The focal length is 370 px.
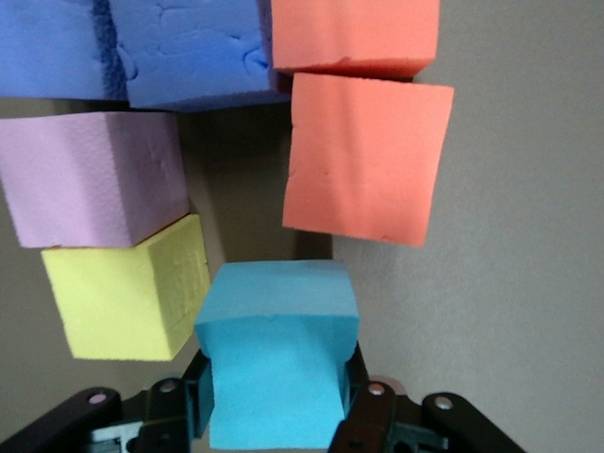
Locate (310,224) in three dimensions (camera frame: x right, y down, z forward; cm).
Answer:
(0.2, -0.3, 15.0)

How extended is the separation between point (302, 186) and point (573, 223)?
149mm

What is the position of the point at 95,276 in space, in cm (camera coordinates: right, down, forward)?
(-10.1, 2.2, 17.5)

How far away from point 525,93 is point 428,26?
8.3 centimetres

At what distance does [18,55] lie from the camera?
150 mm

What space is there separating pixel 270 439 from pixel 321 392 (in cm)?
3.0

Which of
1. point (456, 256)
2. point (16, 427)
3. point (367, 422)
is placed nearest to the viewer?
point (367, 422)

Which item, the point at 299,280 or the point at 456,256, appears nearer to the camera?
the point at 299,280

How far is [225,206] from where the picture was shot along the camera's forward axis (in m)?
0.22

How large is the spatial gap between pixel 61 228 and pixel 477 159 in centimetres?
20.5

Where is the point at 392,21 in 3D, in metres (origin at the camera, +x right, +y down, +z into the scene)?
(0.030, -0.072, 0.125)

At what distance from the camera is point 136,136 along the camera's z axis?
168 millimetres

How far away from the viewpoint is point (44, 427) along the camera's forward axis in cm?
9.4

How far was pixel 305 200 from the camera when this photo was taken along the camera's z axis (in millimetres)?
148

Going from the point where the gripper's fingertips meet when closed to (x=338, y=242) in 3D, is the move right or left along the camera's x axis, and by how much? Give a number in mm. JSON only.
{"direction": "right", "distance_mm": 30}

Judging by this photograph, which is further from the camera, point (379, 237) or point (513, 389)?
point (513, 389)

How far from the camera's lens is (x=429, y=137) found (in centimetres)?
13.5

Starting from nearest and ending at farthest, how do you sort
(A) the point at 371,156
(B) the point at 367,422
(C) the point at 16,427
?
(B) the point at 367,422 < (A) the point at 371,156 < (C) the point at 16,427

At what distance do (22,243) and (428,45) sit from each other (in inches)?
7.72

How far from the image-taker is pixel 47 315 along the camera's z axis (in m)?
0.26

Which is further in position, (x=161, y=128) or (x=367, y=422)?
(x=161, y=128)

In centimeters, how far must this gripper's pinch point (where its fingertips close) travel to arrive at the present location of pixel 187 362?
11.8

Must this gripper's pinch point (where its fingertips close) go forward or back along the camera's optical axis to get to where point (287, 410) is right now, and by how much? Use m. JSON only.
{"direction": "back", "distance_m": 0.026}

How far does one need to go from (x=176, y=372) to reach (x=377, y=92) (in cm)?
21.3

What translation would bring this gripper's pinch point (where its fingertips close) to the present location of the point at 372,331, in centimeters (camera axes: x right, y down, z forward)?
(5.2, 0.0, 6.2)

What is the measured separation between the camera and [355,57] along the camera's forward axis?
130 millimetres

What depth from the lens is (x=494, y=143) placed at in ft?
0.61
